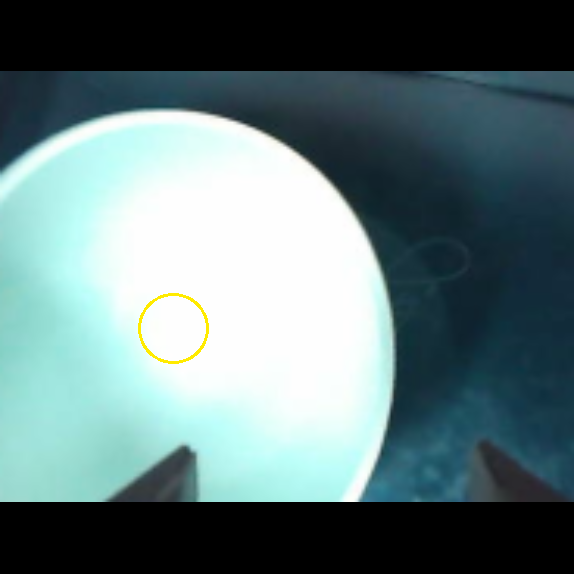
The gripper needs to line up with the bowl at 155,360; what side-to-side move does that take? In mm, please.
left: 54 millimeters

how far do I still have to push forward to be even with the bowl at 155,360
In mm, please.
98 millimeters

